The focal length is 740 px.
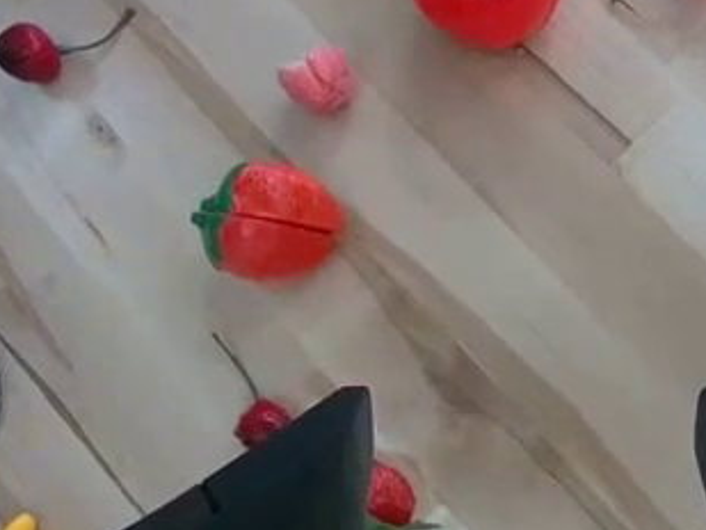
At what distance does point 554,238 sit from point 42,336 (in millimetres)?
204

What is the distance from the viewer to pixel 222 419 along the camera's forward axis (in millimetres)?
293

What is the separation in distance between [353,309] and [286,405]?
44 millimetres

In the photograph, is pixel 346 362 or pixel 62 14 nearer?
pixel 346 362

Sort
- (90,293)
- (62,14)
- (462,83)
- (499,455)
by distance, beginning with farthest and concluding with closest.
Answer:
(62,14), (90,293), (462,83), (499,455)

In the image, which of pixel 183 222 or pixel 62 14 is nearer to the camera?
pixel 183 222

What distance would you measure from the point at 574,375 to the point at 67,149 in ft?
0.732

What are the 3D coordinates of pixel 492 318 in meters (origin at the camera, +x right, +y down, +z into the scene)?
(0.053, 0.020, 0.275)

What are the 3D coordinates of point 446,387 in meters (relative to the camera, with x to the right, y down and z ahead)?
(0.035, 0.046, 0.275)

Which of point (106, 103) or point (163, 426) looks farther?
point (106, 103)

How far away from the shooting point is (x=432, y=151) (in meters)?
0.292

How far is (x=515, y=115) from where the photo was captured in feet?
0.940

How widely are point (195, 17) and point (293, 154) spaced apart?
0.074 metres

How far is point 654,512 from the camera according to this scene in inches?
9.85

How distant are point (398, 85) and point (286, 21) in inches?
2.16

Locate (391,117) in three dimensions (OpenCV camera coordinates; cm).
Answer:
(1.6, -5.8, 29.8)

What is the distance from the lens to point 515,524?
0.857 feet

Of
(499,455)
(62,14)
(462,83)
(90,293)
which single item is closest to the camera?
(499,455)

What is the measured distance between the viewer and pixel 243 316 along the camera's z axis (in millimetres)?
298

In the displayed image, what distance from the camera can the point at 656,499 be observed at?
25.1cm

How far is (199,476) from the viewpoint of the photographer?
0.957 feet

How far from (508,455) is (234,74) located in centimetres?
18.7

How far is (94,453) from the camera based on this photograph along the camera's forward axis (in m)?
0.303
